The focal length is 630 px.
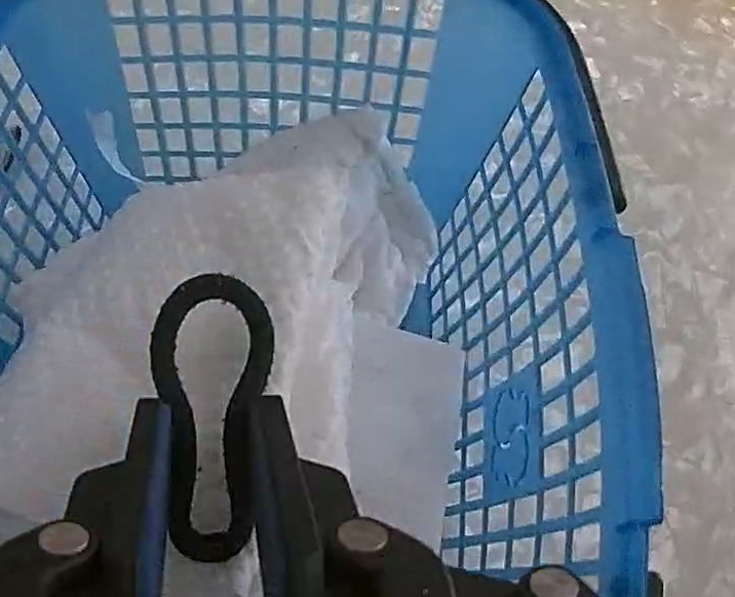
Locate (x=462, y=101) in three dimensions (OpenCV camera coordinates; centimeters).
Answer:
(3.4, -6.5, 20.5)

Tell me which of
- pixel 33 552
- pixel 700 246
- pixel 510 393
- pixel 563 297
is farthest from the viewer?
pixel 700 246

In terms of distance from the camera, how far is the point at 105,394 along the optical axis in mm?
119

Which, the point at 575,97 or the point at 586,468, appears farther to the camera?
the point at 575,97

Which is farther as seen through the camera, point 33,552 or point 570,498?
point 570,498

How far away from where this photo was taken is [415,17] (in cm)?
18.9

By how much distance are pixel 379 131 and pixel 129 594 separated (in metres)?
0.188

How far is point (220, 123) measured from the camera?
22.0 cm

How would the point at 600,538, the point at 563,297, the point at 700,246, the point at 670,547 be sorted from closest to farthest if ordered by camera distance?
the point at 600,538 < the point at 563,297 < the point at 670,547 < the point at 700,246

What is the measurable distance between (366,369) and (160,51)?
0.126 m

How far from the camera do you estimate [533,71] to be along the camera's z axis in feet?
0.577

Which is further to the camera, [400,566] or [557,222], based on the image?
[557,222]

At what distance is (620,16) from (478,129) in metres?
0.249

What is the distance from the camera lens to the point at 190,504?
0.111m

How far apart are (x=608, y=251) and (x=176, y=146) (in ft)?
0.538

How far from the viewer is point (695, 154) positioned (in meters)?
0.326

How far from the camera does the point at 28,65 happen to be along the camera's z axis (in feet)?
0.518

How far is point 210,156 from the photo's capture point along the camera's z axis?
23.3 cm

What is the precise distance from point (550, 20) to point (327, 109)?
0.090 m

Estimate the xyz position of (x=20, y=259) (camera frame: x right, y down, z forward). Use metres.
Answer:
(-0.102, -0.011, 0.165)

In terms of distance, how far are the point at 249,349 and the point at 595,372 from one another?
8.1 centimetres

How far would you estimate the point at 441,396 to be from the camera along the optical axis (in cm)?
17.0

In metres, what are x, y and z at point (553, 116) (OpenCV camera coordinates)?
(0.053, -0.048, 0.164)
